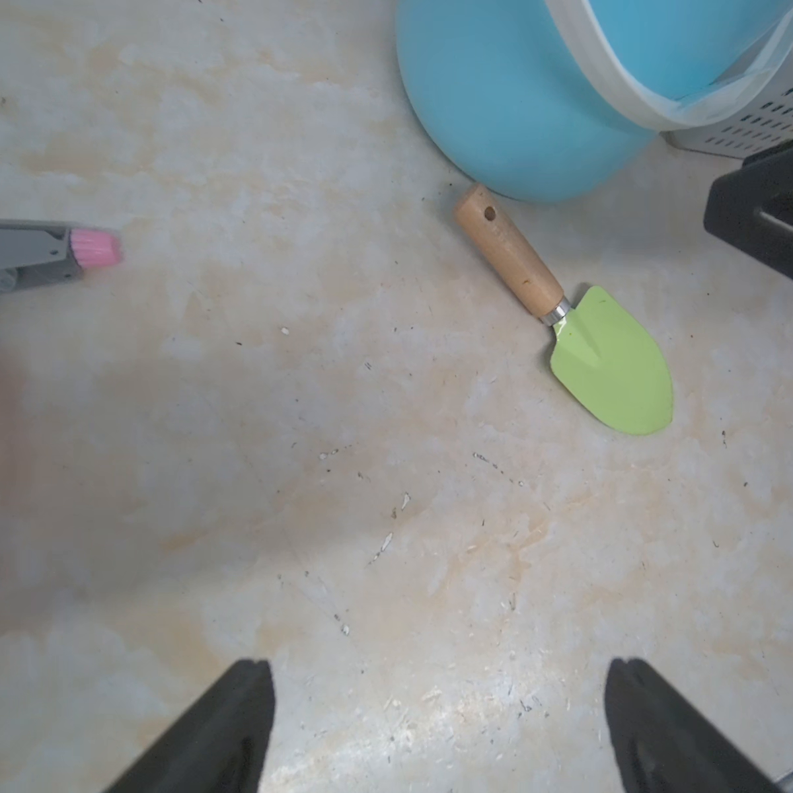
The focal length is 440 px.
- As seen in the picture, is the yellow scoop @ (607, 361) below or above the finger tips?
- above
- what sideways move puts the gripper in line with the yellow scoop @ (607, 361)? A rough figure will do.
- 115 millimetres to the right
